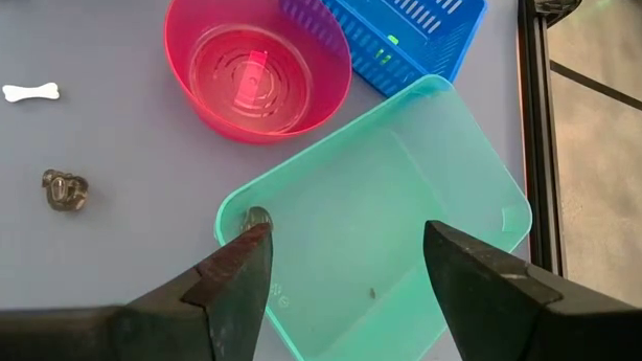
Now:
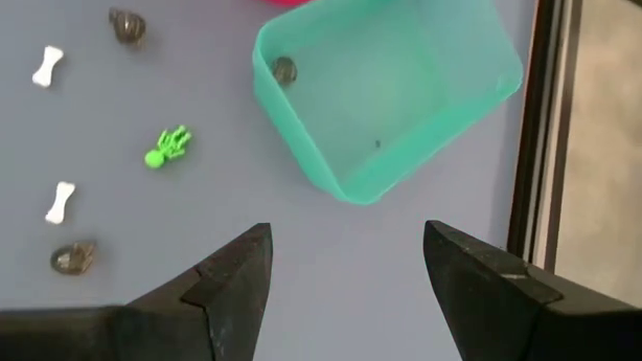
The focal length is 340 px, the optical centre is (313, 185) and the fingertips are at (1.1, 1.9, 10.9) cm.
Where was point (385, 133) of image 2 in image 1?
[380, 280]
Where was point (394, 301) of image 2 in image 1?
out of view
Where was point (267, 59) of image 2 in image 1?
[229, 226]
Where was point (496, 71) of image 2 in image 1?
[499, 208]
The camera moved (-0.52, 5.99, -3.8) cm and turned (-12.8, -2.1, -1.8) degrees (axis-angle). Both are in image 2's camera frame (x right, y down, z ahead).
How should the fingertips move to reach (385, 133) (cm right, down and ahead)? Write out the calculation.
Same point in image 1: (380, 280)
Lens distortion: small
Without the rotation = (380, 280) rotated by (12.8, 2.1, 1.8) degrees = (389, 204)
Parallax in y = 204 - 133 = 71 px
Pixels from centre = 204 - 185 = 19 px
Depth = (focal length × move down - pixels from centre × move ahead) / parallax = (340 × 5.99 - 19 × (-3.8)) / 71 = (2036.6 - (-72.2)) / 71 = 2108.8 / 71 = 29.7 cm
Right of the camera = (x - centre x) × depth / focal length = (385 - 313) × 29.7 / 340 = 6.3 cm
Down from the camera = (y - centre y) × depth / focal length = (133 - 185) × 29.7 / 340 = -4.5 cm
Offset = (right, down, depth) - fingertips = (6.3, -4.5, 29.7) - (1.1, 1.9, 10.9) = (5.2, -6.4, 18.8) cm
Would closing now pinch that exact spot? no
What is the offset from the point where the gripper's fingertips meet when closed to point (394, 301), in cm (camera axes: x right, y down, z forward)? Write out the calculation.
Same point in image 1: out of view, so can't triangulate
Depth ≈ 29.6 cm
Right of the camera = (x - centre x) × depth / focal length = (394 - 313) × 29.6 / 340 = 7.1 cm
Down from the camera = (y - centre y) × depth / focal length = (301 - 185) × 29.6 / 340 = 10.1 cm
Offset = (right, down, depth) - fingertips = (7.1, 10.1, 29.6) - (1.1, 1.9, 10.9) = (6.0, 8.2, 18.7) cm
Would closing now pinch that exact spot? no
